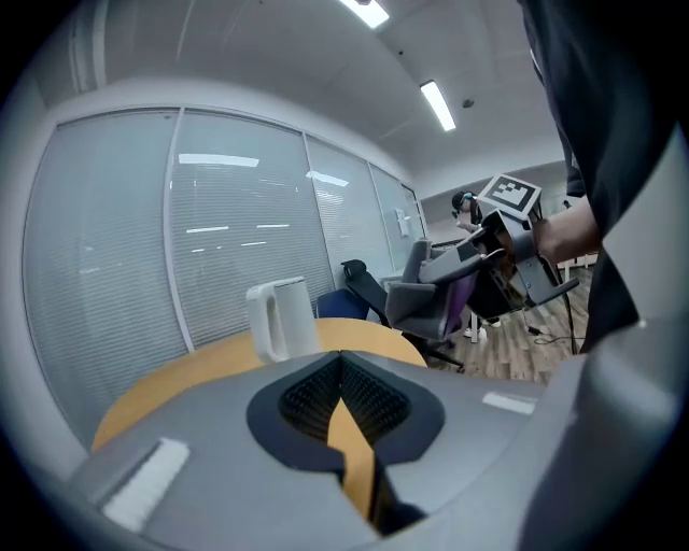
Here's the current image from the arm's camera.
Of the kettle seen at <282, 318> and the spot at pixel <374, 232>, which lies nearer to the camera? The kettle seen at <282, 318> is closer.
